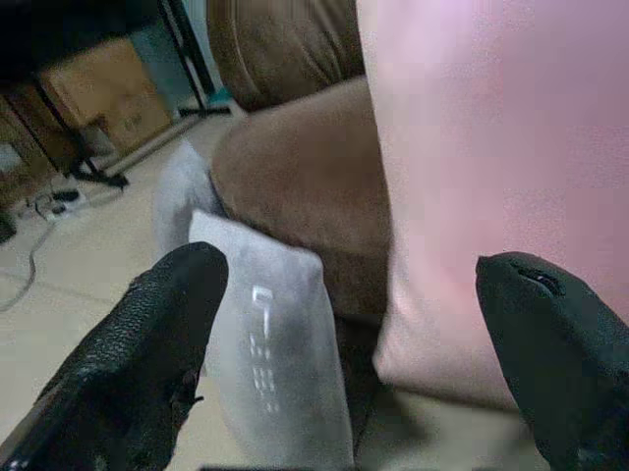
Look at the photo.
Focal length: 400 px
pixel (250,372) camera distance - 42.8 cm
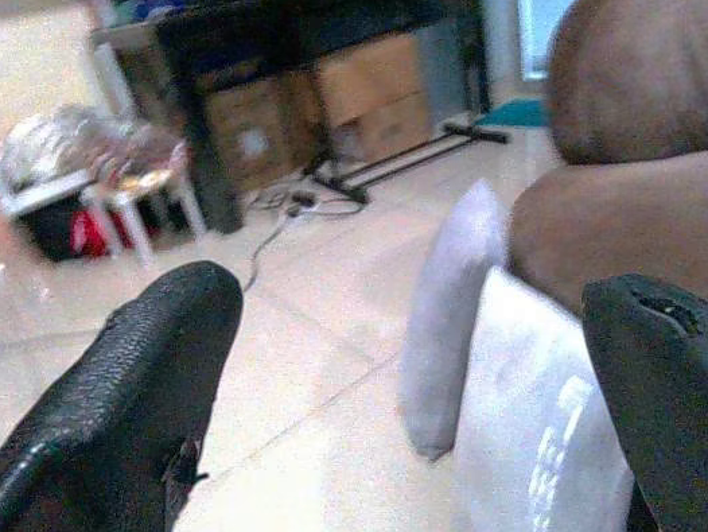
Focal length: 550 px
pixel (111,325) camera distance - 7.5 cm
